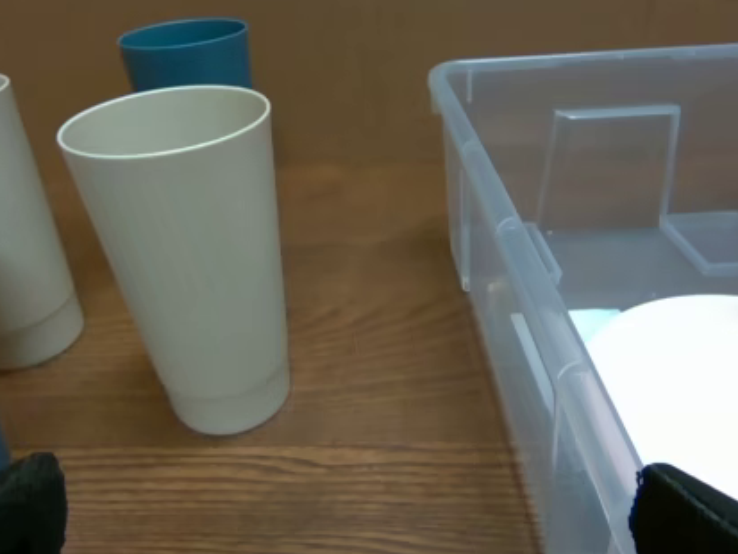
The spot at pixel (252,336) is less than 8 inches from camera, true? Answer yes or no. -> No.
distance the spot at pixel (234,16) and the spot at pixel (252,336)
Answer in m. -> 0.376 meters or so.
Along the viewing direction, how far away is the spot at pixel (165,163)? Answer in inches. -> Around 8.4 inches.
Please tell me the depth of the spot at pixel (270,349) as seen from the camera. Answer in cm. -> I'd say 29.5 centimeters.
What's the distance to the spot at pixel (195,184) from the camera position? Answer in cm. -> Approximately 22.3 centimeters.
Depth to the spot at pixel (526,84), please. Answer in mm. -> Around 416 millimeters.
